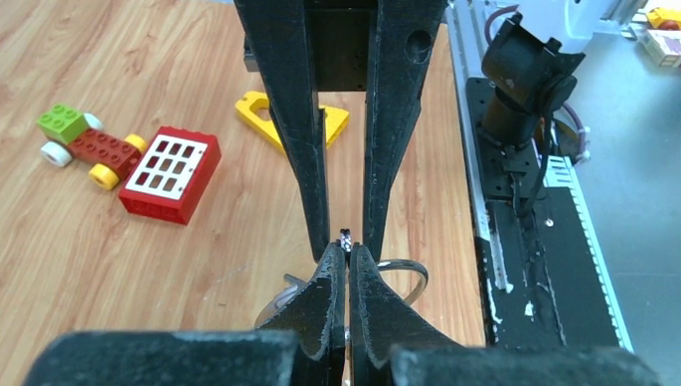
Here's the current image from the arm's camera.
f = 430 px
farther from lens, the surface at [51, 365] or the surface at [121, 306]	the surface at [121, 306]
estimated depth of the surface at [18, 345]	36 cm
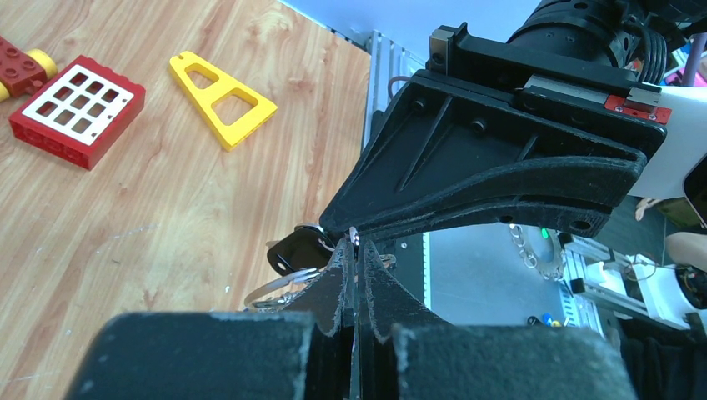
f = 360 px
farther from lens, the surface at [39, 371] or the surface at [617, 149]	the surface at [39, 371]
estimated depth of the surface at [293, 122]	51 cm
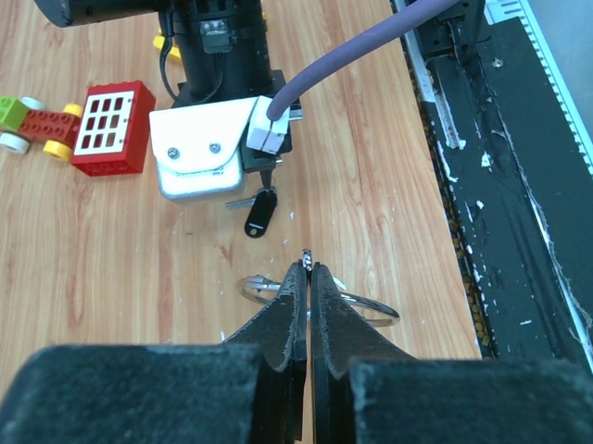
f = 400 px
farther from lens, the surface at [543, 197] or the surface at [177, 34]	the surface at [543, 197]
estimated depth of the surface at [222, 204]	40 cm
